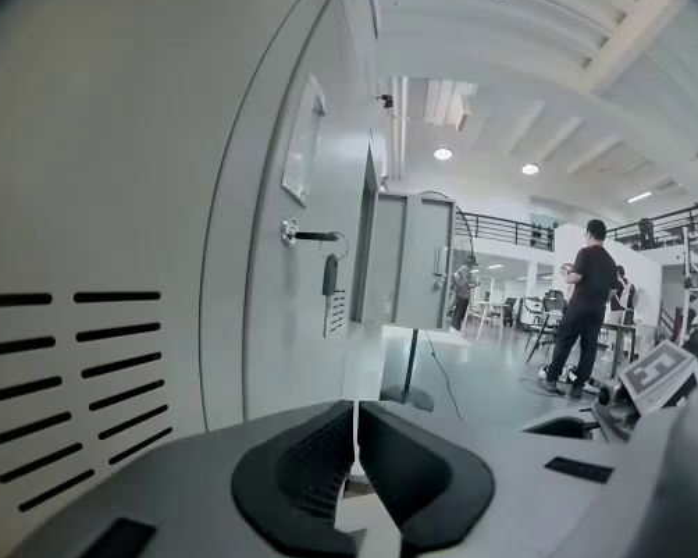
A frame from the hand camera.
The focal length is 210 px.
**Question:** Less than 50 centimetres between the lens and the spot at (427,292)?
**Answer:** No.

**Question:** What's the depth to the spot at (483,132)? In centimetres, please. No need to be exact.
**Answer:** ~400 centimetres.

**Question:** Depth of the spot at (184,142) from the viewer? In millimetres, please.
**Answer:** ~60 millimetres.

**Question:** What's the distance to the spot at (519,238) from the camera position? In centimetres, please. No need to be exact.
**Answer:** ~507 centimetres.

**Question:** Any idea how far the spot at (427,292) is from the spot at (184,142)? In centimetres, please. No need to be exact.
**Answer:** ~64 centimetres.

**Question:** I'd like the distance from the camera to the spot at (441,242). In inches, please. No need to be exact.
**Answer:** ~24 inches.

